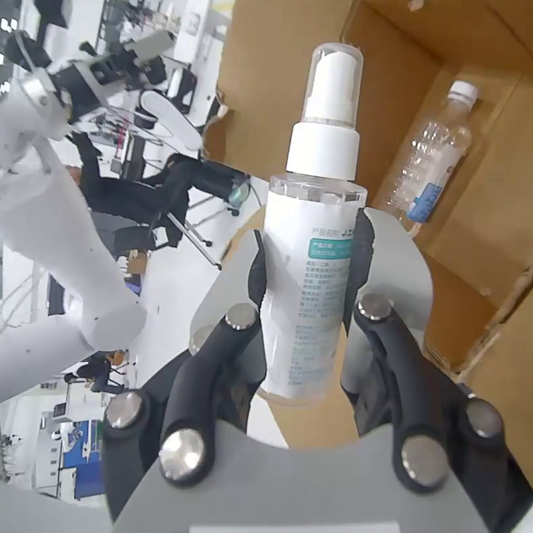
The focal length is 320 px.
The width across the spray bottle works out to 34 millimeters.
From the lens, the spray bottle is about 113 millimeters away.
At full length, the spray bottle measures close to 139 millimeters.
